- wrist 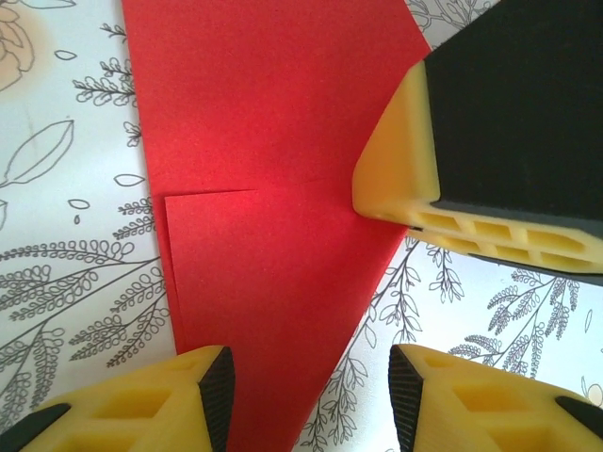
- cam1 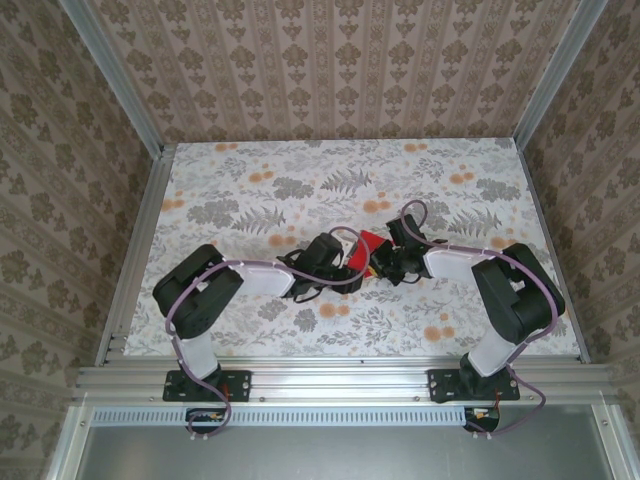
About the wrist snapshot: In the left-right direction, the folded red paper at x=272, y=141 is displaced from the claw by 0.012 m to the left.
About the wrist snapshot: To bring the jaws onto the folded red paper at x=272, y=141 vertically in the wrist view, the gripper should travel 0.046 m up.
